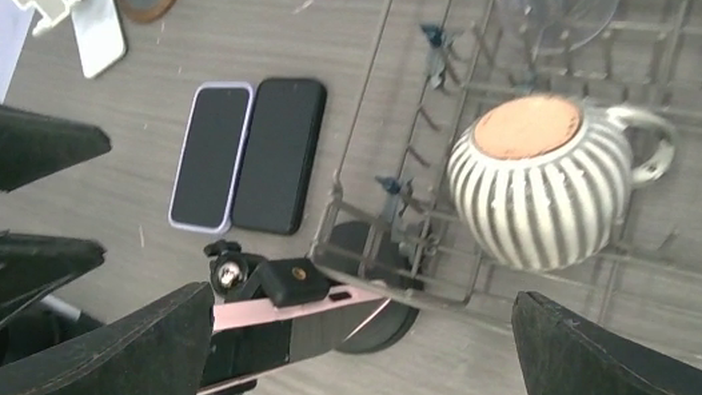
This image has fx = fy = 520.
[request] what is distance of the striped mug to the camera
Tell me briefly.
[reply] Estimated at 26.1 centimetres.
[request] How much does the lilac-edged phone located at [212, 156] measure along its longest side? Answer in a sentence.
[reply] I'd put the lilac-edged phone located at [212, 156] at 15.0 centimetres.
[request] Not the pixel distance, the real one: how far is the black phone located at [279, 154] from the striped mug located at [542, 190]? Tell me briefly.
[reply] 28.5 centimetres or so.
